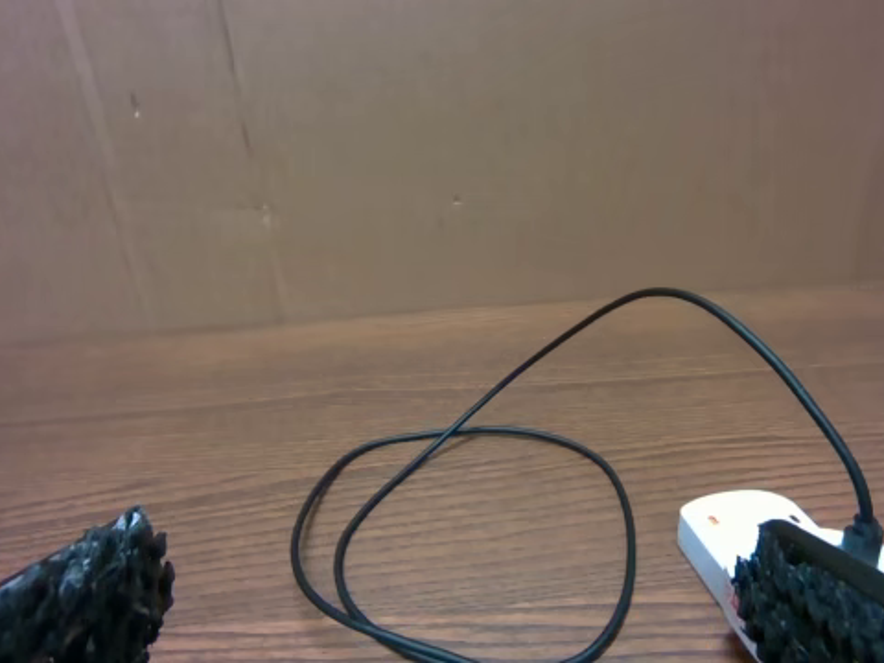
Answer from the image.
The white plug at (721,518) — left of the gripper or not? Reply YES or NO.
NO

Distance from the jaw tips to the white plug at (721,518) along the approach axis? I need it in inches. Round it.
7 in

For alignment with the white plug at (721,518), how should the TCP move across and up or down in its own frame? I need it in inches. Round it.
5 in to the right; 6 in down

